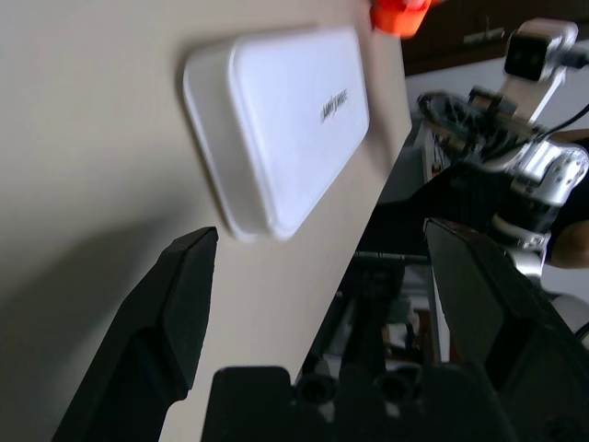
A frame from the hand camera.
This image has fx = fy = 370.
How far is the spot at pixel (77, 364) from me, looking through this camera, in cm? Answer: It's 9.7 cm away.
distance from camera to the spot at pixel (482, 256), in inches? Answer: About 3.5 in.
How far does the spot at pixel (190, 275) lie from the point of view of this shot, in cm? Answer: Looks like 9.7 cm.
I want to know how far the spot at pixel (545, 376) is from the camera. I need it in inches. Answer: Roughly 2.7 in.
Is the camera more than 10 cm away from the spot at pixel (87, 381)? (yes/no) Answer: no
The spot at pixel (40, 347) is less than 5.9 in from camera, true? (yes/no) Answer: yes
